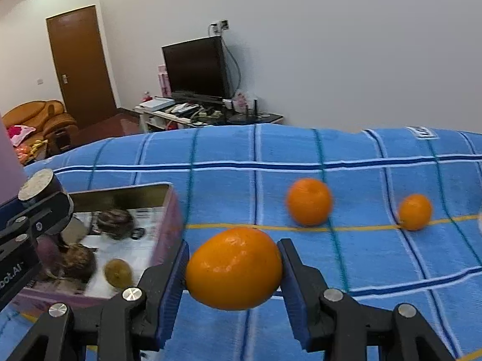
The round glossy orange is roughly 4.0 centimetres across.
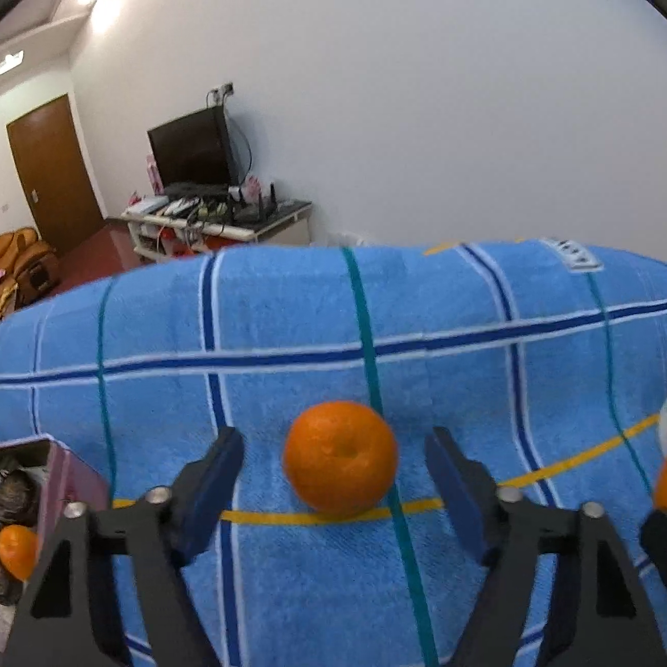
The orange mandarin is roughly 4.9 centimetres across.
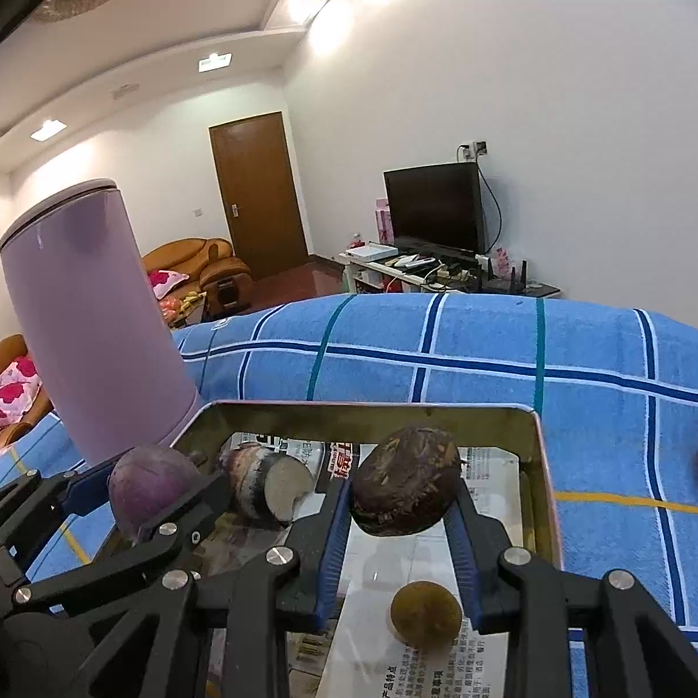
The brown fruit is roughly 3.3 centimetres across.
